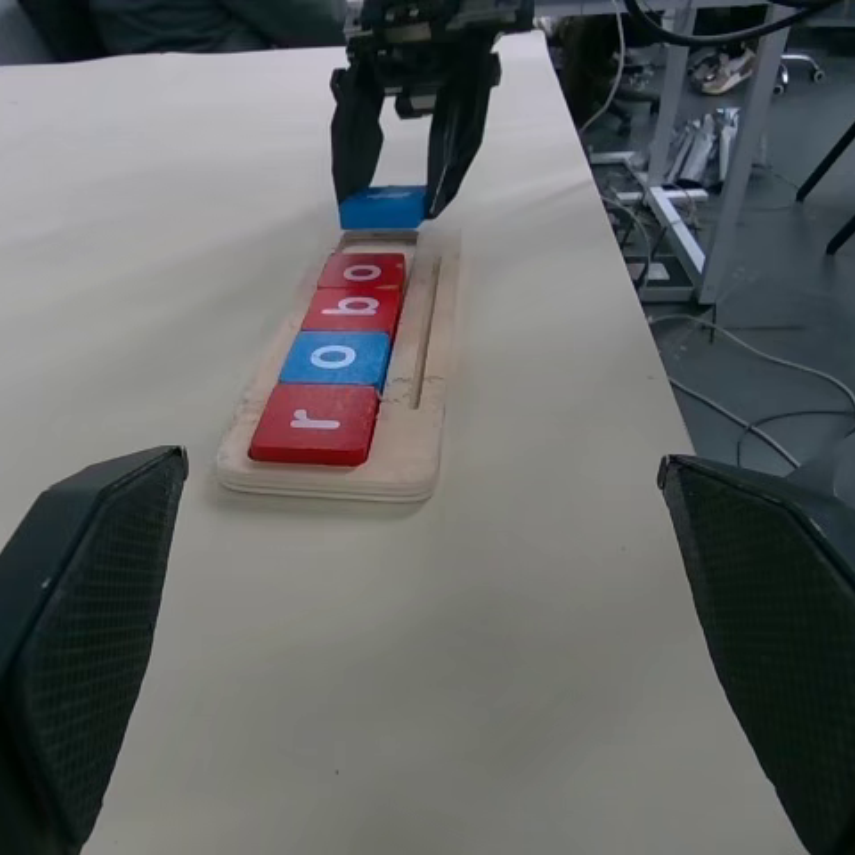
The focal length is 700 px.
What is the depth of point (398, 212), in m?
0.282
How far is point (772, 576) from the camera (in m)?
0.074
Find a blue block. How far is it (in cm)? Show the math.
Pixel: (325, 357)
Opposite edges: (289, 354), (386, 361)
Span in the image = √((386 − 289)² + (361 − 354)²) = 97 px
Actual span ≈ 3.0 cm
Depth = focal length × actual span ÷ span in the image = 700 × 3.0 ÷ 97 = 21.6 cm
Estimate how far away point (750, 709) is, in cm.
7.8
